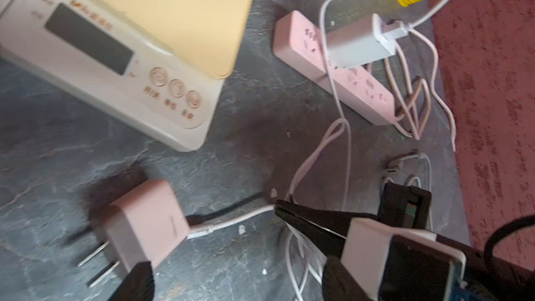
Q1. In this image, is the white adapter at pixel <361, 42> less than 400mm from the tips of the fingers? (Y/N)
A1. Y

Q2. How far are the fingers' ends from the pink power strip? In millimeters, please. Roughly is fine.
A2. It measures 319mm.

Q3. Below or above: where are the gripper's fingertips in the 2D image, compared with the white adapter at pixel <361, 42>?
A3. The gripper's fingertips appear below the white adapter at pixel <361, 42> in the 2D image.

